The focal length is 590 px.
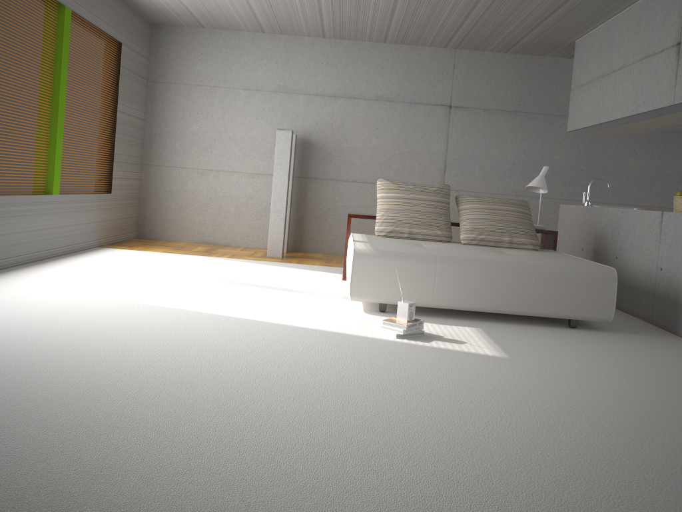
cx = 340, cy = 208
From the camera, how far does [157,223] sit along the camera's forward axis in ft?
28.5

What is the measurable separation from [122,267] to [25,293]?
5.03 ft

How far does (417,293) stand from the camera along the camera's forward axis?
470 centimetres

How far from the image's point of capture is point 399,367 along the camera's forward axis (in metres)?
3.31

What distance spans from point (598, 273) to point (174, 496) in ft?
12.8

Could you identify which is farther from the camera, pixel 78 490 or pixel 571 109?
pixel 571 109

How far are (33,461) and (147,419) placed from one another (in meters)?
0.47

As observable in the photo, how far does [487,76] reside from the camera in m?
8.60

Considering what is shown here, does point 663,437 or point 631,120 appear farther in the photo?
point 631,120

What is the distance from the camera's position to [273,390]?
2780 millimetres

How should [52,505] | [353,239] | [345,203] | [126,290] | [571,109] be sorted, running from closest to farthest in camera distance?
[52,505]
[126,290]
[353,239]
[571,109]
[345,203]

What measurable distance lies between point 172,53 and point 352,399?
7.13 m

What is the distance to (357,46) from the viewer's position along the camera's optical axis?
28.2 ft

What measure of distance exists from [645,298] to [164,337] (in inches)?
170

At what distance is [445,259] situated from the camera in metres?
4.71

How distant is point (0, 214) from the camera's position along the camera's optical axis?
5.17 m

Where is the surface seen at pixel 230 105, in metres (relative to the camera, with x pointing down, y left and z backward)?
(-1.52, 1.62, -8.63)

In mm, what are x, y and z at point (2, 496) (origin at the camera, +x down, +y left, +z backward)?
(837, 986, -1715)

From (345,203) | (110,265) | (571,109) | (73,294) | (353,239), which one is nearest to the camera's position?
(73,294)

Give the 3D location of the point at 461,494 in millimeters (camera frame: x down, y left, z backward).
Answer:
(944, -400, -1950)

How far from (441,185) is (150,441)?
4.63 meters

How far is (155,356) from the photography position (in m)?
3.15

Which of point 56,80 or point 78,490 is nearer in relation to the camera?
point 78,490
